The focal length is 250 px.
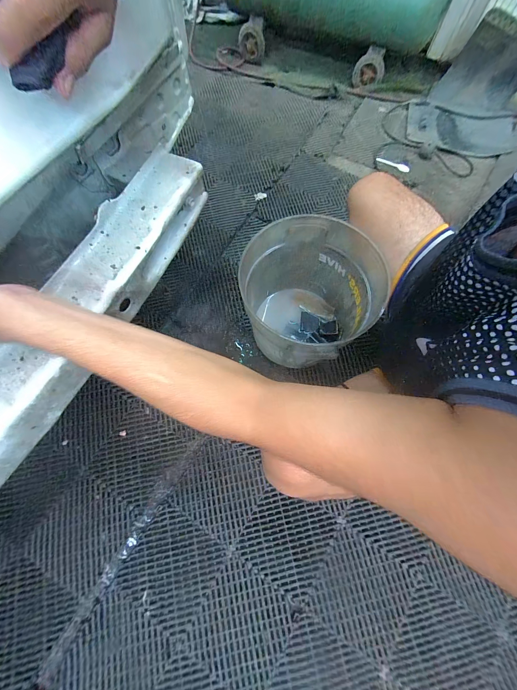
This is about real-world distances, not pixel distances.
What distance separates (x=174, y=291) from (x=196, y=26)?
1.582 meters

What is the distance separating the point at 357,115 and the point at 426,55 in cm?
38.0

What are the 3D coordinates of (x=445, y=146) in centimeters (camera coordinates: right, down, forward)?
(75.5, -80.0, 100.0)

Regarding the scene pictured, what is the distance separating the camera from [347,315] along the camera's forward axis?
68.7 centimetres

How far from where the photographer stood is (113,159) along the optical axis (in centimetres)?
39.5

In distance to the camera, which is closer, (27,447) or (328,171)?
(27,447)

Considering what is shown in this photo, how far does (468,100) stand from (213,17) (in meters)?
1.340

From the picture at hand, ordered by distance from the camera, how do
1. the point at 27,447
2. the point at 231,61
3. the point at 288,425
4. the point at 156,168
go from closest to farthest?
1. the point at 288,425
2. the point at 27,447
3. the point at 156,168
4. the point at 231,61

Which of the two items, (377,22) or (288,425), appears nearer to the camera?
(288,425)

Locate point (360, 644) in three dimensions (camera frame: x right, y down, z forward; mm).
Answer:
(221, 649, 547)

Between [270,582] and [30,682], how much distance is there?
1.744 ft

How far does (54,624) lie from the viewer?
564mm

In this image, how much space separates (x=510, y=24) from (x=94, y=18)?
1488 millimetres

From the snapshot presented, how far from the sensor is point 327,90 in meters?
1.105

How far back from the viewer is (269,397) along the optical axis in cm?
24.7

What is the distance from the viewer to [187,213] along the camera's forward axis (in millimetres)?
422

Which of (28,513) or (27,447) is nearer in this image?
(27,447)

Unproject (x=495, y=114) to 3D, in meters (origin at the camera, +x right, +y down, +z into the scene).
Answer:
(0.972, -0.946, 1.013)

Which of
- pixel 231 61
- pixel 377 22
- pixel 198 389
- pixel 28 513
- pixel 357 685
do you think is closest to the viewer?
pixel 198 389

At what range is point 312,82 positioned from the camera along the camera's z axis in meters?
1.134

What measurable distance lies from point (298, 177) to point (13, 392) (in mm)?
1099

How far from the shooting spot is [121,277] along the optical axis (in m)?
0.331

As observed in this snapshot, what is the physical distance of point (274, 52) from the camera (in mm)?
1206
